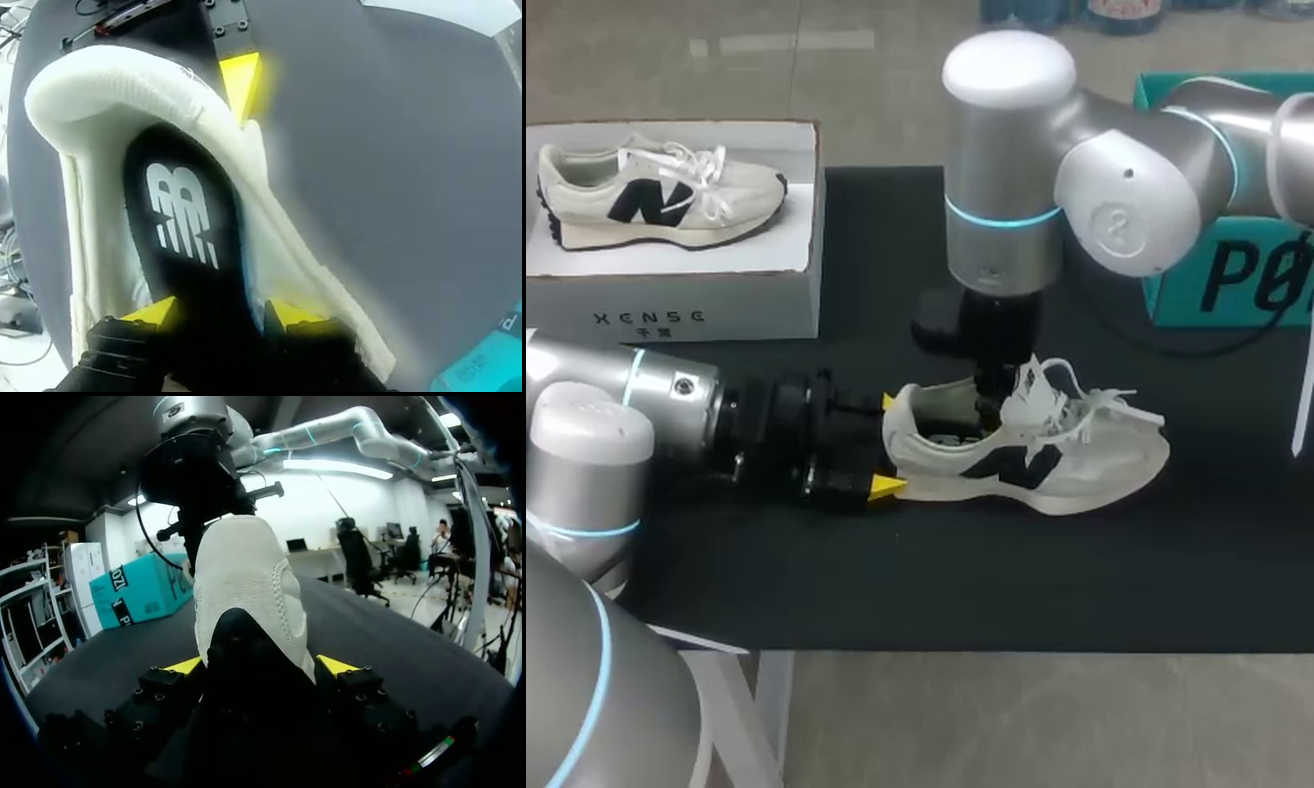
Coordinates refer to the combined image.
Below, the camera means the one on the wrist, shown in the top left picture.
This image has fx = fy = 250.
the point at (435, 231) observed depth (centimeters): 17
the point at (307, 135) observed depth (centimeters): 16
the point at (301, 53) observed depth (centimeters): 16
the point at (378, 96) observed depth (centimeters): 16
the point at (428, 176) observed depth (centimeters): 17
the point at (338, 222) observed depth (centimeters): 16
